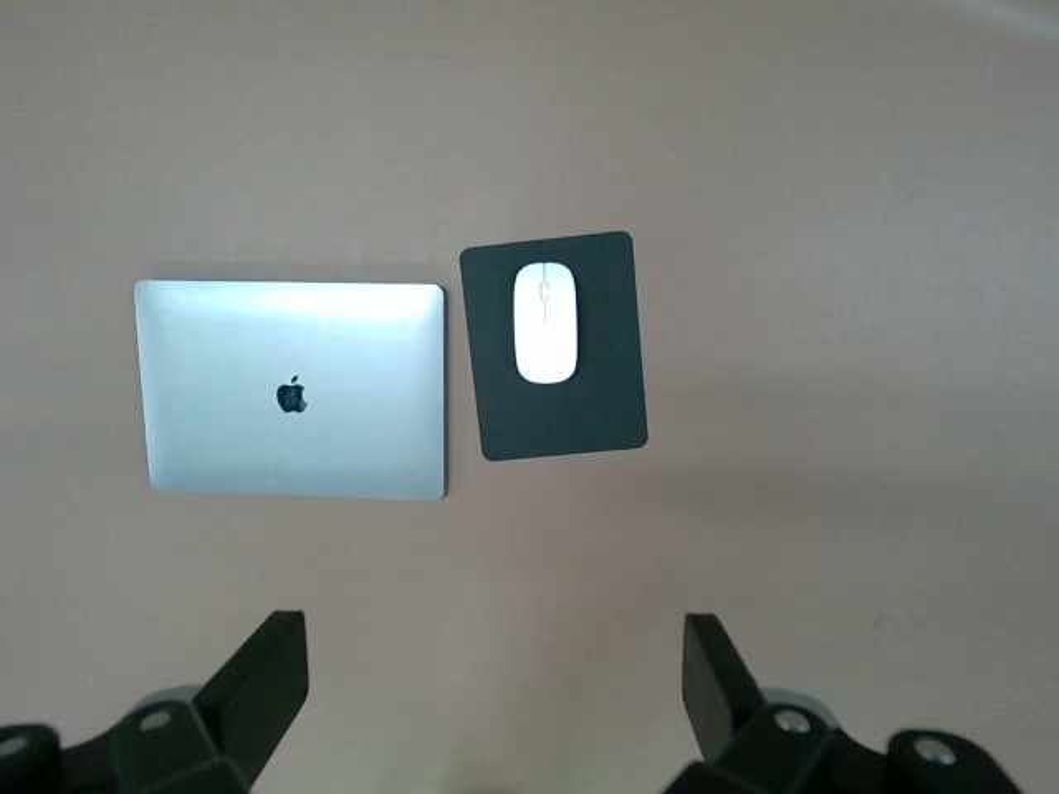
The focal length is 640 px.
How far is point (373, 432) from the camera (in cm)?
63.0
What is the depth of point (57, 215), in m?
0.615
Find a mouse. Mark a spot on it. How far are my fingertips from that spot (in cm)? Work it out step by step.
Where the fingertips would meet: pixel (494, 646), depth ≈ 16.4 cm
Mouse: pixel (543, 320), depth ≈ 59.6 cm
Forward = object depth - fingertip depth = 59.6 - 16.4 = 43.2 cm
Right of the fingertips ≈ 1.9 cm
Down from the fingertips ≈ -14.0 cm
Distance = √(forward² + right² + down²) = √(43.2² + 1.9² + (-14.0)²) = 45.5 cm
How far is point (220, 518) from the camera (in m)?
0.656
